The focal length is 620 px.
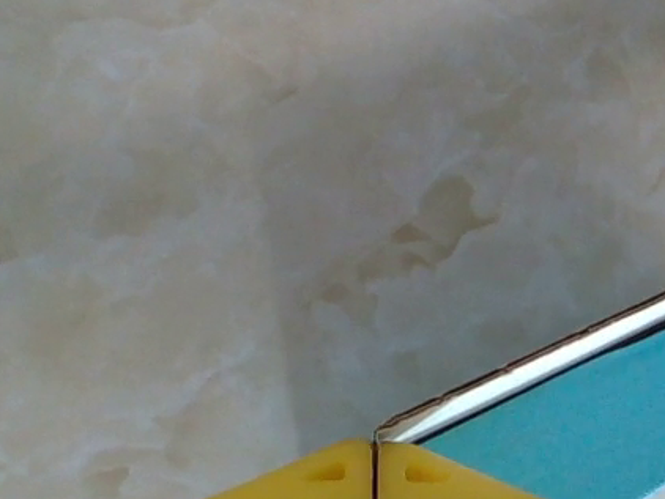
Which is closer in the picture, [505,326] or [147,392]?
[147,392]

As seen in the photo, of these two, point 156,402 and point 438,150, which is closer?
point 156,402

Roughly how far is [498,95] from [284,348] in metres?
0.136

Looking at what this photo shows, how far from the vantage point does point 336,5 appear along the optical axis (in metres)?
0.241

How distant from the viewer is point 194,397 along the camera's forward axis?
0.212 metres

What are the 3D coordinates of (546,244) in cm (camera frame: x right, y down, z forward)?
(8.9, -0.2, 25.3)

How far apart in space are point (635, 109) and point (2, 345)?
0.883 ft

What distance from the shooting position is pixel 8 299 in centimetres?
20.1

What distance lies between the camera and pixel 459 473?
0.258 feet

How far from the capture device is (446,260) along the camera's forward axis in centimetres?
24.1

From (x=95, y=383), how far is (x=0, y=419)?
1.13 inches

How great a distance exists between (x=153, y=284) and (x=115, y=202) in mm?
30

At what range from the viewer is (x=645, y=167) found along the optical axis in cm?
27.1

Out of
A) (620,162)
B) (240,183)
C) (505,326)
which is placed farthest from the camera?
(620,162)

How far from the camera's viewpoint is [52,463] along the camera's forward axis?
0.199 meters

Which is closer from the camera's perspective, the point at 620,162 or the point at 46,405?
the point at 46,405

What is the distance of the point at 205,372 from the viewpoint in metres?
0.214

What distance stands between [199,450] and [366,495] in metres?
0.151

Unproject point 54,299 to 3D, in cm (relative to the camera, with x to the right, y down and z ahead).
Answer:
(-8.9, 1.6, 20.5)

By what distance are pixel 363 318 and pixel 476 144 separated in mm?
86

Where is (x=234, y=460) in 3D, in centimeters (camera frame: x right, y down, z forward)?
(-3.3, 7.2, 21.3)

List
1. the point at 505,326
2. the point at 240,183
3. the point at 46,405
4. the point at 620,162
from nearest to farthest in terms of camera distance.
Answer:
the point at 46,405, the point at 240,183, the point at 505,326, the point at 620,162

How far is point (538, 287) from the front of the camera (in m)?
0.250
